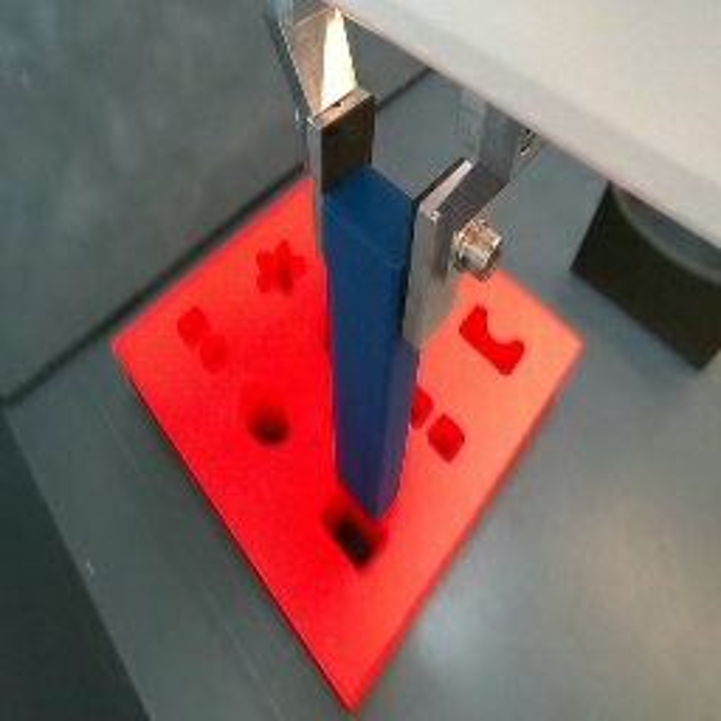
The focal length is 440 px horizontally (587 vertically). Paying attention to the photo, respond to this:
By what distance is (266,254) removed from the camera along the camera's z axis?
1.074ft

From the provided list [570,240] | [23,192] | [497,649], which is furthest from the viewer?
[570,240]

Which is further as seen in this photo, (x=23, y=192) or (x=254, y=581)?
(x=23, y=192)

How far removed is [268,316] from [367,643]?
167mm

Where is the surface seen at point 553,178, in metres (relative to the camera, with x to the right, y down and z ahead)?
(0.204, -0.141, 0.444)

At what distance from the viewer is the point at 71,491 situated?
301 millimetres

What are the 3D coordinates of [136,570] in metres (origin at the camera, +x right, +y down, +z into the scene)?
(-0.138, 0.099, 0.280)

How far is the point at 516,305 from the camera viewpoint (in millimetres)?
308

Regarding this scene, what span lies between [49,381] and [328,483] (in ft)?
0.794

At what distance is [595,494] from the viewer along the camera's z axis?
0.303 m

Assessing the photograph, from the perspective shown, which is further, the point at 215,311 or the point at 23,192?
the point at 23,192

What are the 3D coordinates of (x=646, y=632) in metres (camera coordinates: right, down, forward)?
(0.179, 0.123, 0.266)

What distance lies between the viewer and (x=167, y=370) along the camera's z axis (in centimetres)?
28.3

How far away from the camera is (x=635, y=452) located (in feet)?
1.038

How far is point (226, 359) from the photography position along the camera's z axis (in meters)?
0.288

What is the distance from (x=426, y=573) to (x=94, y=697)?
17.5 cm

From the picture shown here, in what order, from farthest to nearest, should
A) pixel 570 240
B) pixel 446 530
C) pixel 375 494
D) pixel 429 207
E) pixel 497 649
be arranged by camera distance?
pixel 570 240, pixel 497 649, pixel 446 530, pixel 375 494, pixel 429 207

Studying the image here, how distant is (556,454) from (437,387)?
0.106 meters

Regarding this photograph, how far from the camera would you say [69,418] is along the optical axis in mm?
326

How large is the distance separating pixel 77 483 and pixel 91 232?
14.9 centimetres

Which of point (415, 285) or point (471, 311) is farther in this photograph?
point (471, 311)

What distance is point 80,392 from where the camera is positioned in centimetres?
33.6

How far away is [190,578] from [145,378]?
0.099 meters
